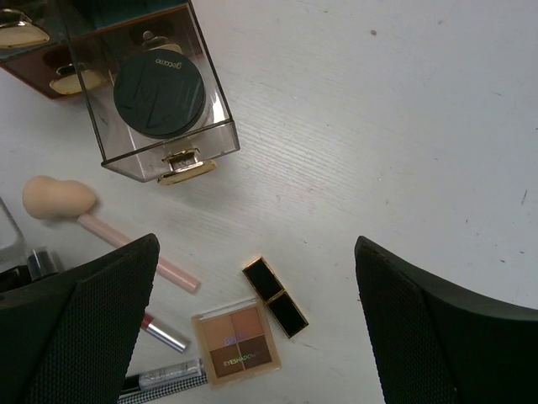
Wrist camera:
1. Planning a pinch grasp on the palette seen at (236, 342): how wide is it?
About 2.6 inches.
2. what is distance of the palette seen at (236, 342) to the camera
About 12.0 inches.
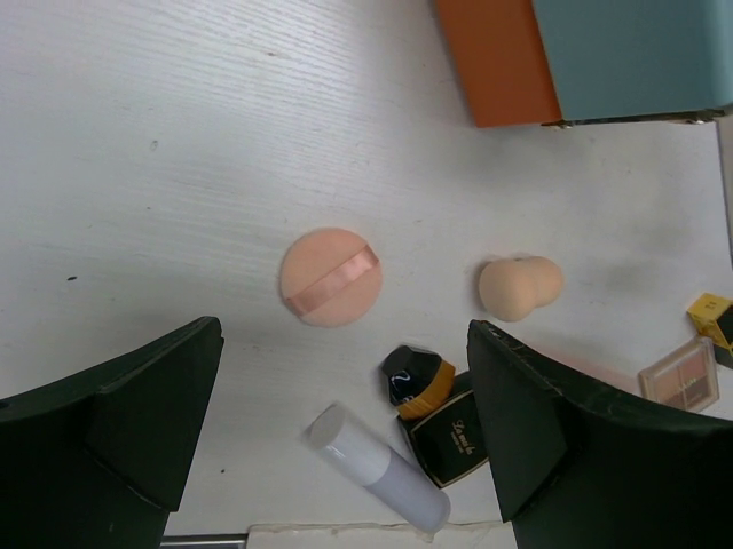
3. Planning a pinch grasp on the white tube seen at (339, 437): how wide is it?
About 1.2 inches.
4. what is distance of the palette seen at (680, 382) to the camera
About 14.9 inches.
